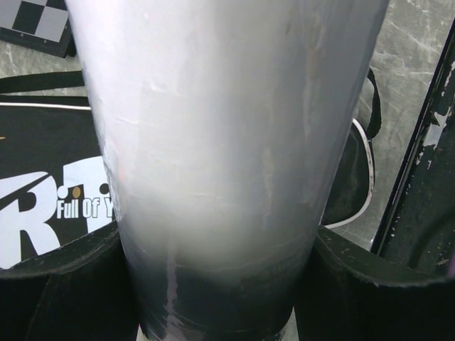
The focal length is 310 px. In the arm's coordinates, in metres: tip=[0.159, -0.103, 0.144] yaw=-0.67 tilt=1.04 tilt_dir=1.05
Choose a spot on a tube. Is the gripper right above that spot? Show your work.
Tube: at (225, 78)
Where the gripper would land: (221, 208)
Offset right in the picture ~ 0.029 m
Offset up in the picture ~ 0.020 m
Picture right, in the arm's axes = (cos(yaw), sin(yaw)) = (cos(-0.67), sin(-0.67)) = (0.784, -0.621)
Picture up, in the arm's axes = (-sin(yaw), cos(yaw)) = (0.621, 0.784)
Move = offset right * picture right + offset up * picture up = 0.029 * (0.784, -0.621) + 0.020 * (0.621, 0.784) = (0.035, -0.002) m
New position = tip + move = (0.159, -0.103) + (0.035, -0.002) = (0.194, -0.105) m
Distance to move = sqrt(0.035**2 + (-0.002)**2) = 0.035 m
Lined up (within 0.02 m)? 0.035 >= 0.02, so no
